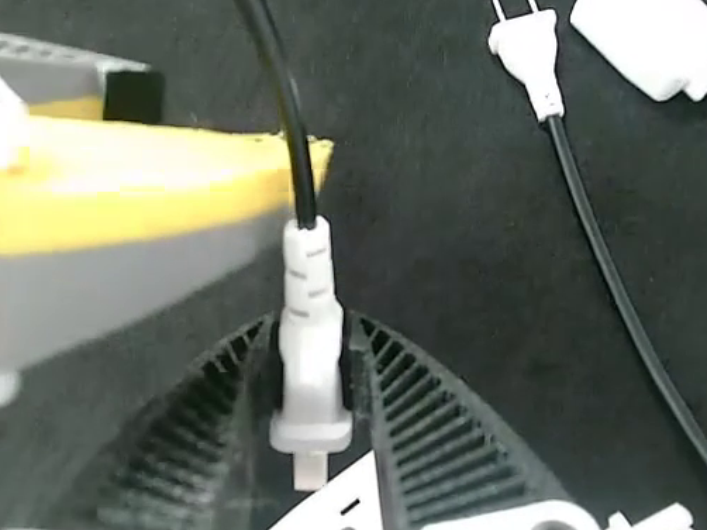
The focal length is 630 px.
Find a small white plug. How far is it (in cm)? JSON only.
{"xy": [526, 44], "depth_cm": 23.7}
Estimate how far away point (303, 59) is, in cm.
25.3
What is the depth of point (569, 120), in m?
0.233
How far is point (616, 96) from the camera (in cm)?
23.5
